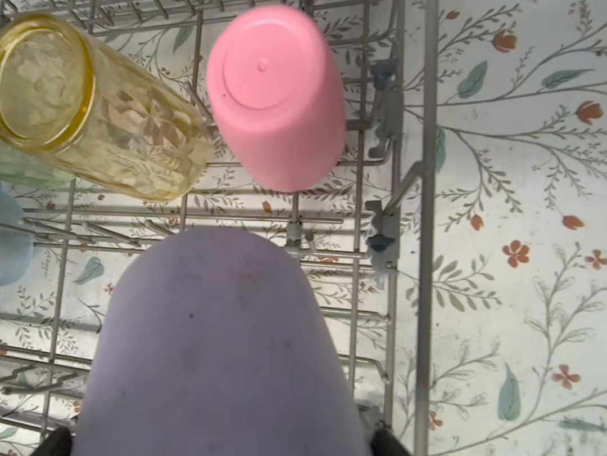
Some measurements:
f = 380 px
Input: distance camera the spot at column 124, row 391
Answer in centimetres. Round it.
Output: 7 centimeters
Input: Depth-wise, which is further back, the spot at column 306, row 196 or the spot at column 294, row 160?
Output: the spot at column 306, row 196
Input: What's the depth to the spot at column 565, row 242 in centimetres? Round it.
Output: 30 centimeters
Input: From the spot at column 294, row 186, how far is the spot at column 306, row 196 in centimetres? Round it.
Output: 6 centimeters
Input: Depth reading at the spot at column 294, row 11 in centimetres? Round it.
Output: 18 centimeters
